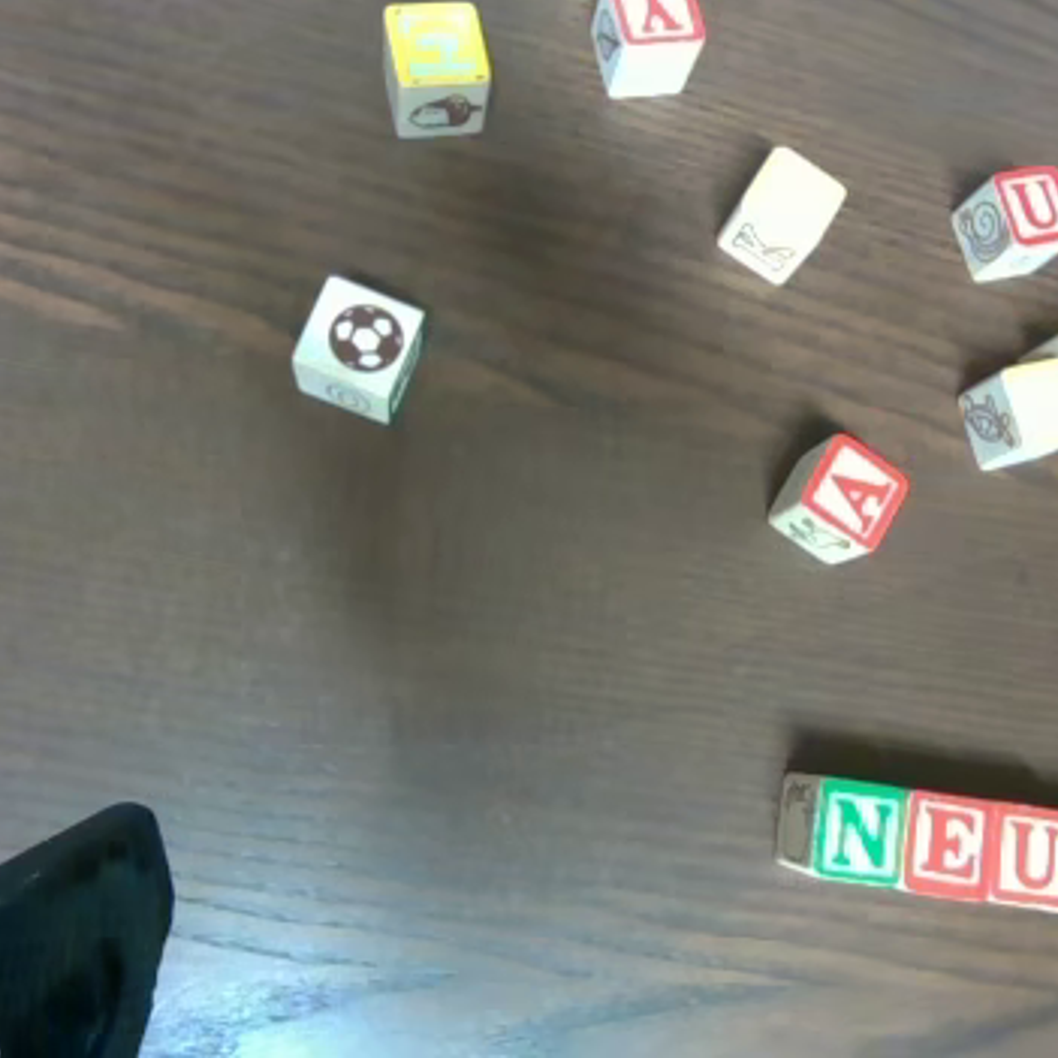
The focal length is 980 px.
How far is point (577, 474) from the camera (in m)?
0.330
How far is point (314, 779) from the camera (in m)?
0.292
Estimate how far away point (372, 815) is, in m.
0.293
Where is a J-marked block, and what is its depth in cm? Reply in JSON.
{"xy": [770, 233], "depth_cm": 33.8}
